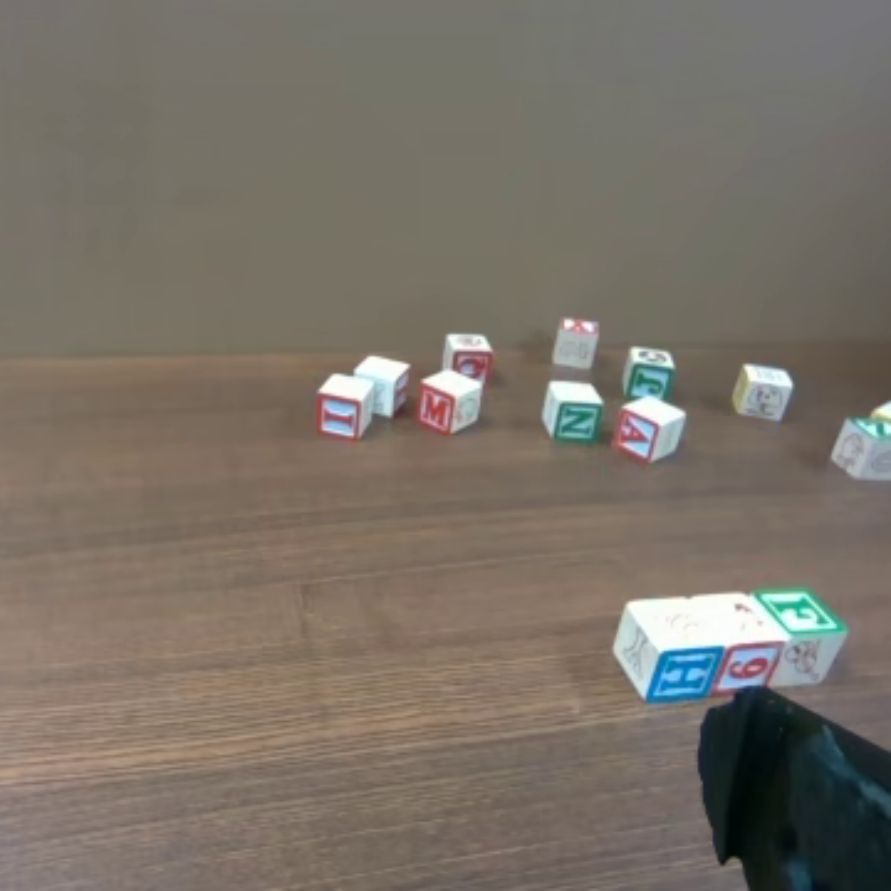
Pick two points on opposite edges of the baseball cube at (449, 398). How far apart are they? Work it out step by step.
Real span ≈ 3.9 cm
Endpoints: (446, 431), (453, 372)
Span in pixels = √((453 − 446)² + (431 − 372)²) = 59 px
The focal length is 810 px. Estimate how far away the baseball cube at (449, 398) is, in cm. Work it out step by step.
Depth = focal length × real span / span in pixels = 810 × 3.9 / 59 = 53.5 cm
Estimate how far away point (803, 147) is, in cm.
63.6
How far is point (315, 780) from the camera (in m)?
0.297
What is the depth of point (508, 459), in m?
0.512
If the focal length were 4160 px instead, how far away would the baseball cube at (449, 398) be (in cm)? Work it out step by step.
Depth = focal length × real span / span in pixels = 4160 × 3.9 / 59 = 275.0 cm
